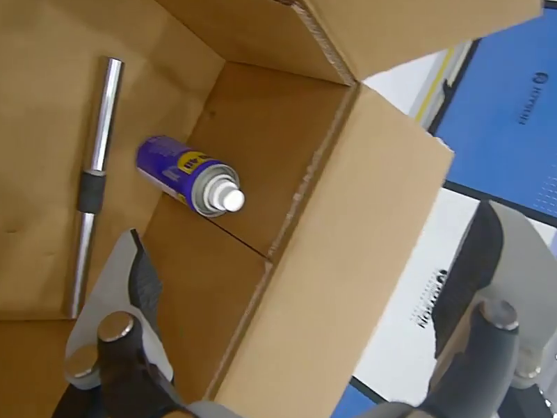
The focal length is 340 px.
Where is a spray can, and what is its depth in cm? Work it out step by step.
Location: (187, 173)
Opposite edges: (176, 199), (204, 154)
Size in the image = √((204 − 176)² + (199 − 154)²) = 53 px
Actual size ≈ 4.1 cm
Distance from the camera = focal length × actual size / size in the image = 340 × 4.1 / 53 = 26.3 cm
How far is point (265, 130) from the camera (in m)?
0.29
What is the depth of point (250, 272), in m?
0.27
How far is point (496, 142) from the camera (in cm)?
223.5
